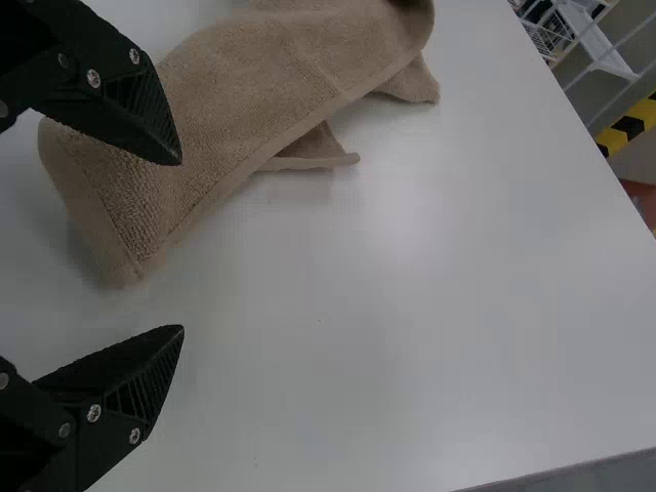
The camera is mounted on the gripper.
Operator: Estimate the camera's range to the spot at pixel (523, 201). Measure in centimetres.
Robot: about 38.1 cm
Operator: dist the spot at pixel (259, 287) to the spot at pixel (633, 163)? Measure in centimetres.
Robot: about 266.8 cm
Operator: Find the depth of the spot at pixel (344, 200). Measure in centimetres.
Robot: about 29.5 cm
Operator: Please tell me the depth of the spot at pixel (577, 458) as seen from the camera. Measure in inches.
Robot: about 10.1 in
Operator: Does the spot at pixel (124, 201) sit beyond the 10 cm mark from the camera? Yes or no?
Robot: yes
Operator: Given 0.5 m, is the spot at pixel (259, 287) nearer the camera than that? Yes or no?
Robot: yes
